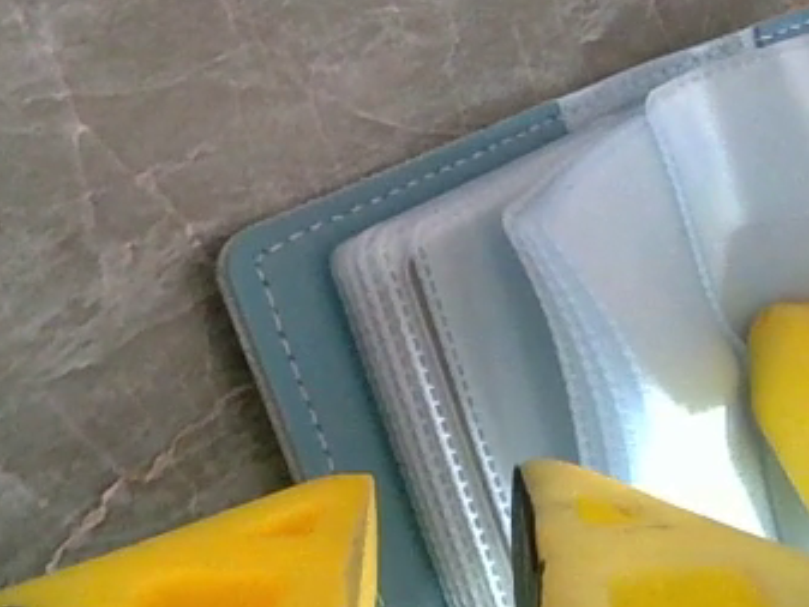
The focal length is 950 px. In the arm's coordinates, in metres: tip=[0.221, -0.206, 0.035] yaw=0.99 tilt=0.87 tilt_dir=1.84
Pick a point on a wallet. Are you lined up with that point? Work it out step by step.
Wallet: pixel (543, 289)
Going straight down, the gripper lands at: (312, 480)
Gap right in the image ≈ 0.023 m
Gap up in the image ≈ 0.023 m
Image right, in the arm's axes = (cos(yaw), sin(yaw)) = (cos(0.99), sin(0.99)) = (0.549, 0.836)
Image up, in the arm's axes = (-sin(yaw), cos(yaw)) = (-0.836, 0.549)
Move = gap right × image right + gap up × image up = 0.023 × (0.549, 0.836) + 0.023 × (-0.836, 0.549) = (-0.007, 0.032) m
New position = tip + move = (0.221, -0.206) + (-0.007, 0.032) = (0.214, -0.174) m
Distance to move = √((-0.007)² + 0.032²) = 0.033 m
Lined up (within 0.02 m)? 0.033 ≥ 0.02, so no
